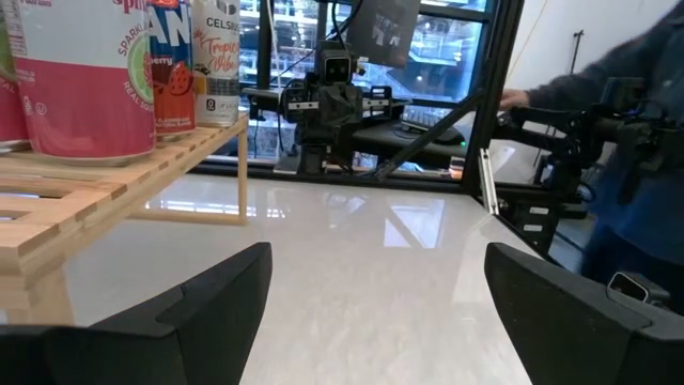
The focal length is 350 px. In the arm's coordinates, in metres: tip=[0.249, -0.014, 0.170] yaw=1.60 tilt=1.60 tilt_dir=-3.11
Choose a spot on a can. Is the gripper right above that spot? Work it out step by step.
Can: at (79, 39)
Spot straight below the gripper: below the picture
Gap right in the picture ≈ -0.158 m
Gap up in the picture ≈ 0.097 m
Picture right, in the arm's axes = (cos(yaw), sin(yaw)) = (cos(1.60), sin(1.60)) = (-0.029, 1.000)
Picture up, in the arm's axes = (-sin(yaw), cos(yaw)) = (-1.000, -0.029)
Move = gap right * picture right + gap up * picture up = -0.158 * (-0.029, 1.000) + 0.097 * (-1.000, -0.029) = (-0.092, -0.161) m
Goal = tip + move = (0.249, -0.014) + (-0.092, -0.161) = (0.157, -0.175) m
Length of the move = sqrt((-0.092)^2 + (-0.161)^2) = 0.185 m
Lined up (within 0.02 m)? 0.185 >= 0.02, so no
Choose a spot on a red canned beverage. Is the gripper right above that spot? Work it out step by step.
Red canned beverage: at (169, 17)
Spot straight below the gripper: below the picture
Gap right in the picture ≈ -0.153 m
Gap up in the picture ≈ 0.184 m
Picture right, in the arm's axes = (cos(yaw), sin(yaw)) = (cos(1.60), sin(1.60)) = (-0.029, 1.000)
Picture up, in the arm's axes = (-sin(yaw), cos(yaw)) = (-1.000, -0.029)
Move = gap right * picture right + gap up * picture up = -0.153 * (-0.029, 1.000) + 0.184 * (-1.000, -0.029) = (-0.180, -0.158) m
Goal = tip + move = (0.249, -0.014) + (-0.180, -0.158) = (0.069, -0.172) m
Length of the move = sqrt((-0.180)^2 + (-0.158)^2) = 0.240 m
Lined up (within 0.02 m)? 0.240 >= 0.02, so no
